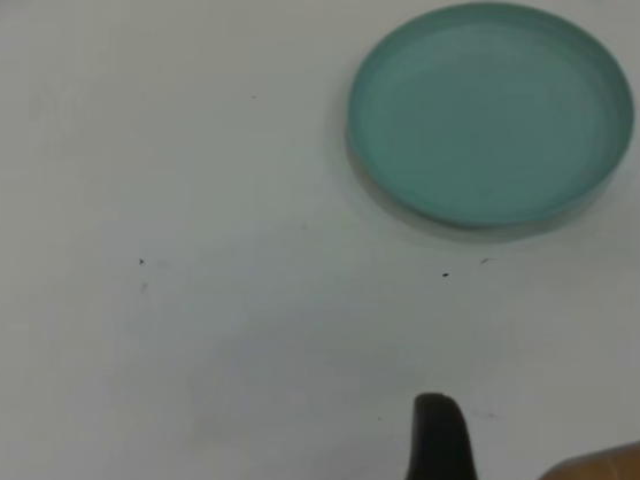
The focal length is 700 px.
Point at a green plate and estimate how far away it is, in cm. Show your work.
Pixel: (491, 114)
Edges: (348, 115), (633, 115)
Span in pixels = 633 - 348 = 285 px
Physical span ≈ 20.4 cm
Distance from the camera = focal length * physical span / span in pixels = 700 * 20.4 / 285 = 50.1 cm
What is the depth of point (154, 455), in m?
0.439
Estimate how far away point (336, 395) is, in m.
0.445
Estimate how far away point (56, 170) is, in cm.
54.2
